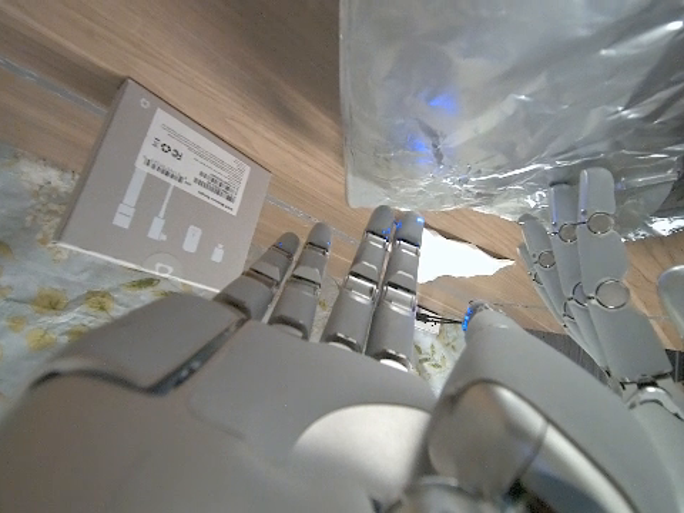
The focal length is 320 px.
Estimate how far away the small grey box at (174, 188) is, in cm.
20.7
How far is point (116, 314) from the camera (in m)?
0.43
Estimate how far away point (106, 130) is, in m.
0.19
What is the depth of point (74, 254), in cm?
41.6
